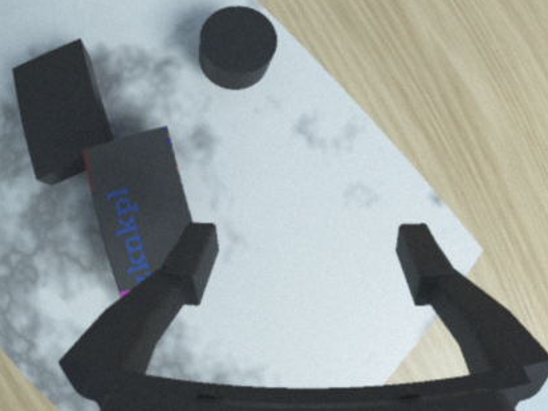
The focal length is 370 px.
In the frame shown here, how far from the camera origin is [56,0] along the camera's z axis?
7.06 inches

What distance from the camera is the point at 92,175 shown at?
14.4 cm

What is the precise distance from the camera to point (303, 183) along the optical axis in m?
0.202

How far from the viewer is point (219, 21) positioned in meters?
0.175

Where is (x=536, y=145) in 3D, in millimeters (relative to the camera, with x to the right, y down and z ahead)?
(211, -44, 244)

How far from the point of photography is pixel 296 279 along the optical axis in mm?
197

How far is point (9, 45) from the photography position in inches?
6.78

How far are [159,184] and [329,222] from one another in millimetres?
96

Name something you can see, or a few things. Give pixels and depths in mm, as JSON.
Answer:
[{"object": "cap", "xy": [236, 47], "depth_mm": 176}, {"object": "box", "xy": [137, 202], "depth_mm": 147}]

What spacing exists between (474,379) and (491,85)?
253 mm

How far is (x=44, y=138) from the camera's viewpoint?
15.5 centimetres

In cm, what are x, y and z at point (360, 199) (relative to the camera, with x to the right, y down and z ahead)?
(4.9, -0.3, 20.8)

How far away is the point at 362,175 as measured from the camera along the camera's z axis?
0.688 feet
